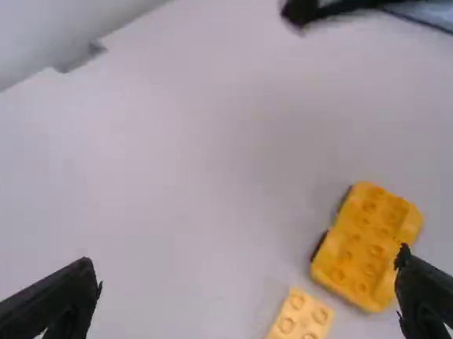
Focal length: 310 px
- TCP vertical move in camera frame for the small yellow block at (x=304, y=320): down
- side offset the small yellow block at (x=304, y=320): right 0.038 m
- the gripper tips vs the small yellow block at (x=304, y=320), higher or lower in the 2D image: higher
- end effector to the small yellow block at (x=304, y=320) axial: 0.065 m
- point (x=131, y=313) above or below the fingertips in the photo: below
